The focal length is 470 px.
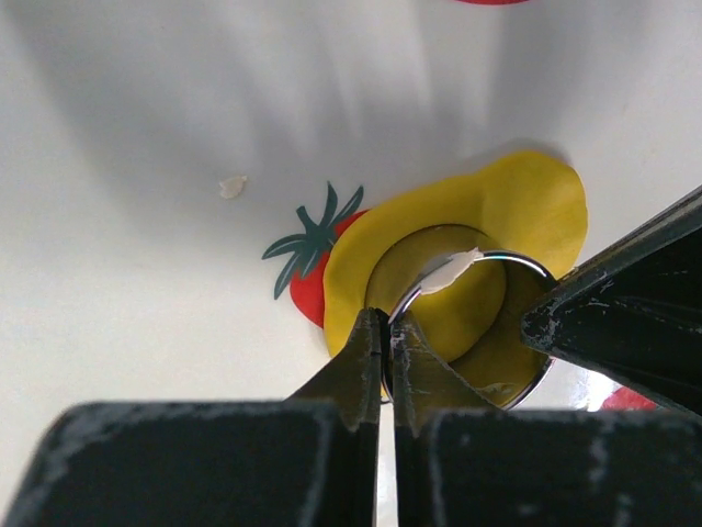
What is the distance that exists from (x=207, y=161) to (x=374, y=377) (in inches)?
3.13

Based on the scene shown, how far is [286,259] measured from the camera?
15.1cm

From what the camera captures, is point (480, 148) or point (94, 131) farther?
point (480, 148)

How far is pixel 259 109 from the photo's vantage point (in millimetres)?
133

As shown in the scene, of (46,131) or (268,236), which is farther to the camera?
(268,236)

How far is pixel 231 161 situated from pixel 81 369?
7.9 cm

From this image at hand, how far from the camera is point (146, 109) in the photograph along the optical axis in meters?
0.127

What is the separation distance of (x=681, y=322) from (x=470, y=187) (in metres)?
0.073

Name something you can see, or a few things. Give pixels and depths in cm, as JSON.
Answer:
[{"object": "dough", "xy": [520, 198], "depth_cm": 15.6}]

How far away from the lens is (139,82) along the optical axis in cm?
12.4

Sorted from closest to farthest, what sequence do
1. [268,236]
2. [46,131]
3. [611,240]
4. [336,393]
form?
1. [336,393]
2. [46,131]
3. [268,236]
4. [611,240]

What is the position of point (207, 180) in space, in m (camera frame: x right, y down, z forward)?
(-0.040, -0.023, 0.137)

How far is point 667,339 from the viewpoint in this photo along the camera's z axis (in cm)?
11.1

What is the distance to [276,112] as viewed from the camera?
0.439 ft

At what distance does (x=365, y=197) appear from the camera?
0.149 meters

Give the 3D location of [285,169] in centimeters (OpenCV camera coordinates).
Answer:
(-1.9, -2.7, 14.1)

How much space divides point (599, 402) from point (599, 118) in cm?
13.3

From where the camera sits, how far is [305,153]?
0.140 meters
